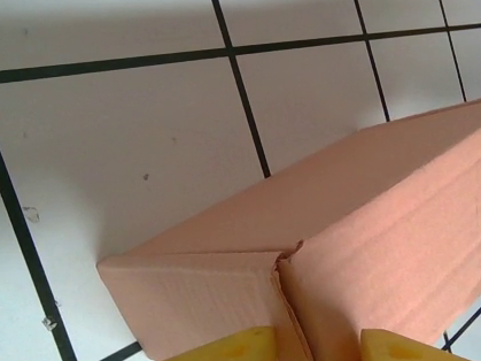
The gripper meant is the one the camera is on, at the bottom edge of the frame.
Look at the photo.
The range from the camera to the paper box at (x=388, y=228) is 10.3 centimeters.
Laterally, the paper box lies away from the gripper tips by 1.7 centimeters to the right.
